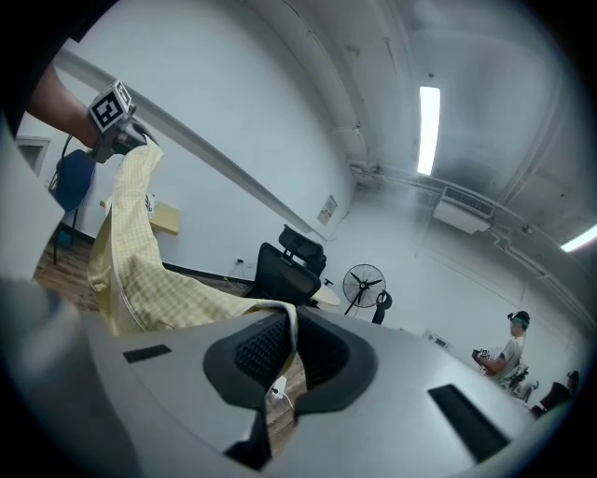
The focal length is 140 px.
Compare the chair located at [284, 266] with the surface at [325, 170]: which one is closer to the camera?
Answer: chair located at [284, 266]
From the viewpoint of this shot, is the surface at [249, 213] under 12 ft away? Write 1 for yes and 0 for no.
Answer: 1
Which object, the surface at [233, 231] or the surface at [212, 166], has more distance to the camera?
Answer: surface at [233, 231]
From this vantage point, how far off is the surface at [359, 157], in feet?
Answer: 7.8
What is the distance between the camera and the surface at [315, 146], in feet?
Answer: 6.3
I need to know if the surface at [225, 224] is closer than 10 ft to the camera. Write 1 for yes and 0 for no.
Answer: 1
